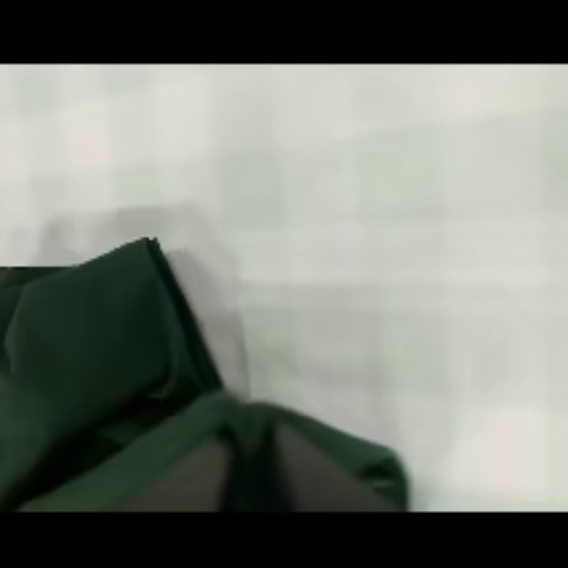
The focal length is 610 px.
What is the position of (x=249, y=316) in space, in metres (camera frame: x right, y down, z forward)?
(-0.020, 0.018, 0.343)

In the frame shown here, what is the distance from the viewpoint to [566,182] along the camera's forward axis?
9.90 inches

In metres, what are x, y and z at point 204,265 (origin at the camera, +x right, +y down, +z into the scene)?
(-0.046, -0.011, 0.353)

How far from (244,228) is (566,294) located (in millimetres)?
161

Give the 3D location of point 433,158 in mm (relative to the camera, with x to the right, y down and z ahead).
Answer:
(65, -55, 277)

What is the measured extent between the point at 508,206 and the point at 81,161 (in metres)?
0.26

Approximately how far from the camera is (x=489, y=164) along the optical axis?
0.870 feet

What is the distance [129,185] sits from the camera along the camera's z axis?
1.217 feet

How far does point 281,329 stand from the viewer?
0.33 meters

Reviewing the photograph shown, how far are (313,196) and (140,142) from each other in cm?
11.8

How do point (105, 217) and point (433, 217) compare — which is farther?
point (105, 217)

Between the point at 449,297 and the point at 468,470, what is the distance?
84 millimetres

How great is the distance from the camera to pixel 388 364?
12.00 inches

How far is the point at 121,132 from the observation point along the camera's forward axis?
0.37 meters

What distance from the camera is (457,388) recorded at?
28.8cm

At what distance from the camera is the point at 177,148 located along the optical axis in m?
0.35

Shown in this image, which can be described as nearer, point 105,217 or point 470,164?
point 470,164

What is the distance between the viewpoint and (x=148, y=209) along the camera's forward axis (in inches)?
14.45

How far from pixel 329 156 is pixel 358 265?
55 mm

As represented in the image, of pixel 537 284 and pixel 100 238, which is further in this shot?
pixel 100 238

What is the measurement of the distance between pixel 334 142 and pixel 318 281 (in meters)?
0.07
